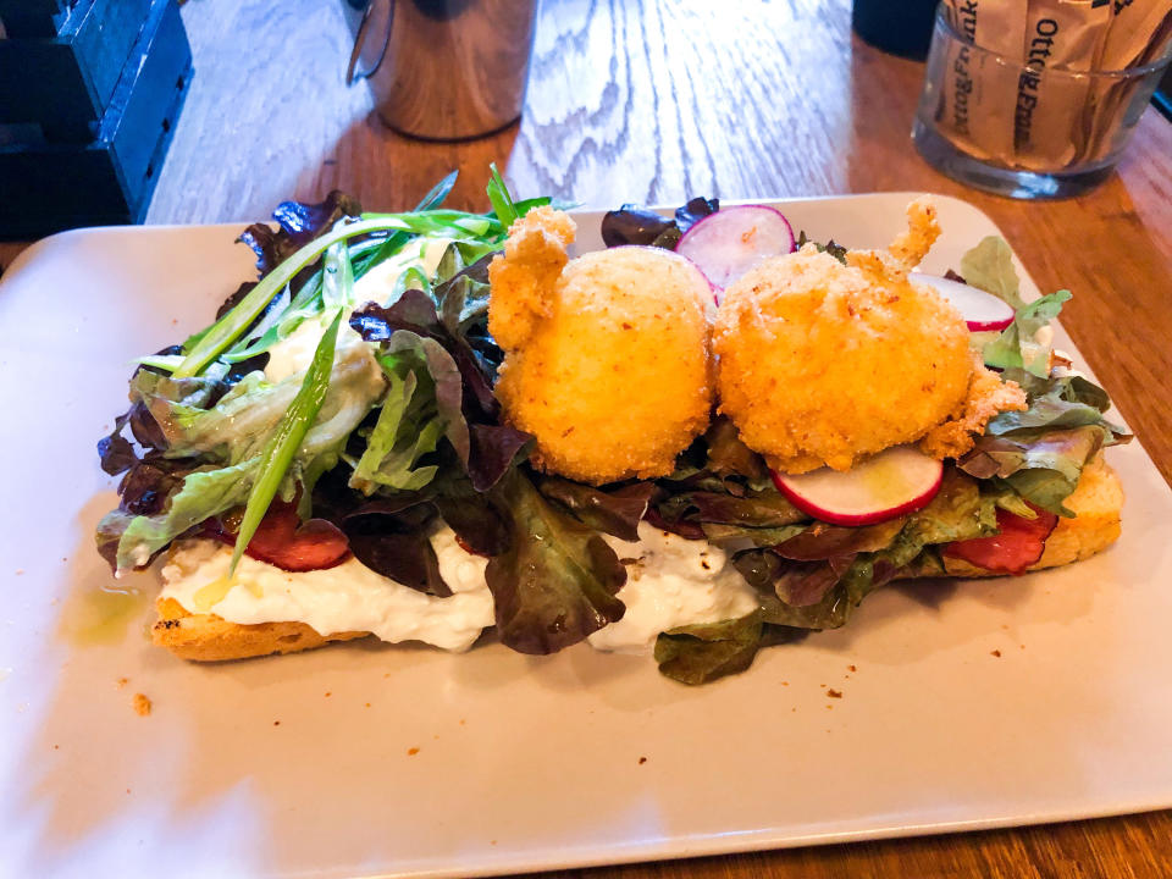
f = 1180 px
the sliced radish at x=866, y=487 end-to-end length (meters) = 0.035
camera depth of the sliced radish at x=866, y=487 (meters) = 0.269
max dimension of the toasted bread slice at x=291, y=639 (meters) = 0.230
